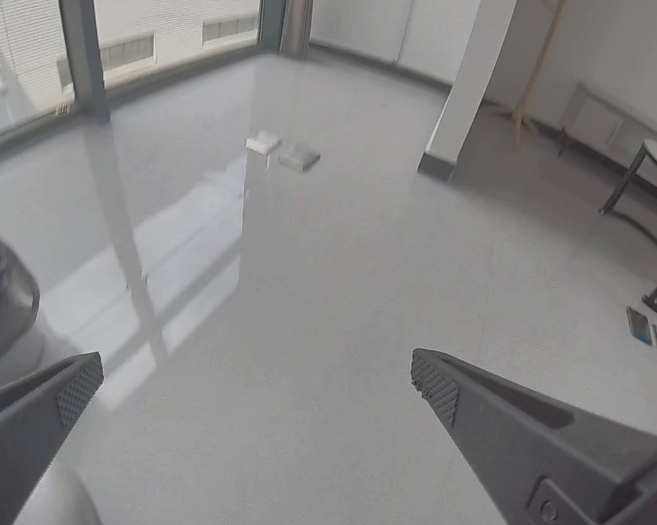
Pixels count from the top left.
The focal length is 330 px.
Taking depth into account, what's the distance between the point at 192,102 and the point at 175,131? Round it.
Measured point to point, the point at 192,102 and the point at 175,131 are 29 cm apart.
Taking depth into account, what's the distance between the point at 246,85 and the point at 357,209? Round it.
Measured point to point, the point at 246,85 and the point at 357,209 are 106 cm apart.
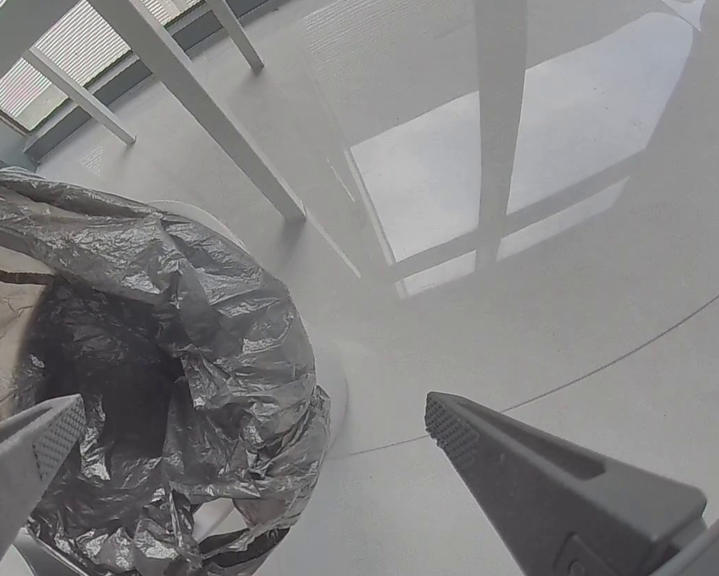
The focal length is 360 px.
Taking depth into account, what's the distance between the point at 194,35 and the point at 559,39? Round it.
Measured point to point, the point at 194,35 and the point at 559,39 are 76 cm apart.
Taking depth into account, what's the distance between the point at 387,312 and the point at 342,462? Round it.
Measured point to point, the point at 387,312 and the point at 342,462 are 16 cm apart.
